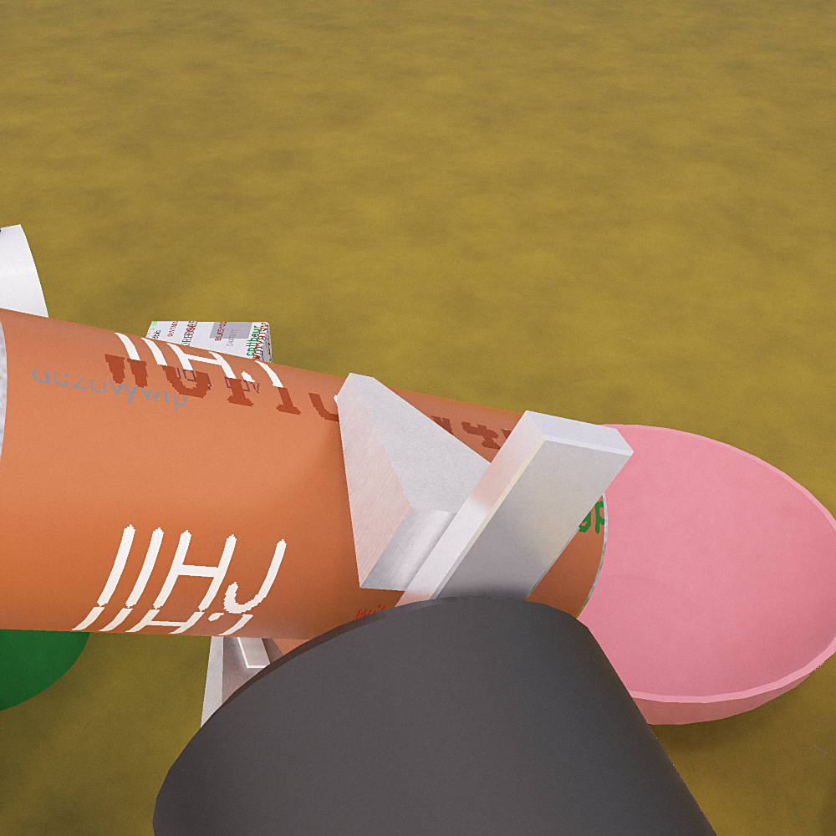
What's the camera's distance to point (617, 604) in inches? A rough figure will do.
About 19 inches from the camera.
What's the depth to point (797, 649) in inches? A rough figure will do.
17 inches.
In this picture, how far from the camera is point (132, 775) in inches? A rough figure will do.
I'd estimate 17 inches.
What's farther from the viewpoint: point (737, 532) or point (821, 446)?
Point (821, 446) is further away.
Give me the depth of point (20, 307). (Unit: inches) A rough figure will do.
Point (20, 307) sits about 19 inches away.
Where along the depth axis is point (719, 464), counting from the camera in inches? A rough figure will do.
Maybe 20 inches.
